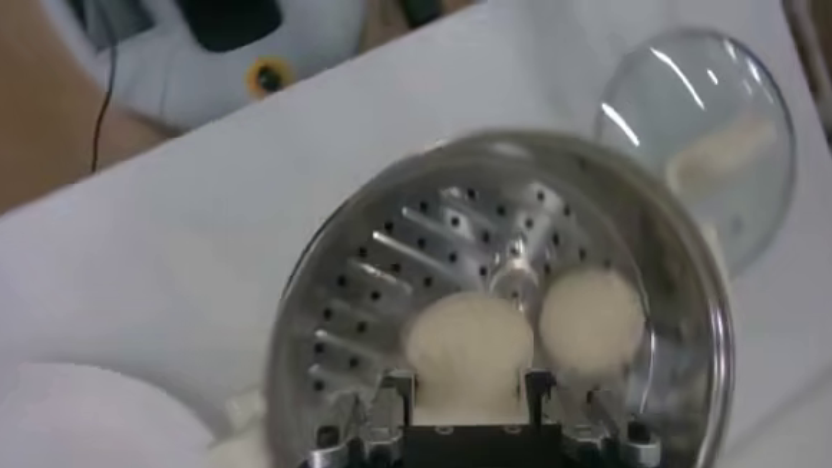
Please work out how wide the neighbour at pixel (591, 316) is. A rough figure will do. Tell me briefly. In reality, the neighbour at pixel (591, 316) is 7 cm wide.
Along the viewing direction, how far away is the neighbour at pixel (591, 316)? A rough figure will do. Tell me briefly. From where the picture was taken, the neighbour at pixel (591, 316) is about 32 cm away.
